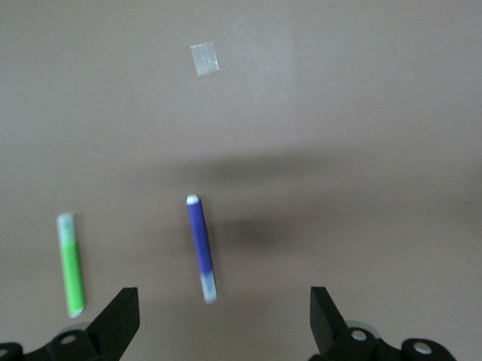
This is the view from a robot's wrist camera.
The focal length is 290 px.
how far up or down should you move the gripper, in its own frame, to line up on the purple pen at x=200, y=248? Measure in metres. The gripper should go 0.030 m down.
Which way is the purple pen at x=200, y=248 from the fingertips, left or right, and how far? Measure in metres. I'd say 0.040 m to the left.
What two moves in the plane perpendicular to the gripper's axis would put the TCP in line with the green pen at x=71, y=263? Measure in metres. You'd move 0.200 m to the left and 0.052 m down.
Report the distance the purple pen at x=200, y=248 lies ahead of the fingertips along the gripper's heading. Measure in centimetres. Still 17.8 cm.
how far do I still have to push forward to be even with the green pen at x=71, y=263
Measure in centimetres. 18.6 cm in the pointing direction.
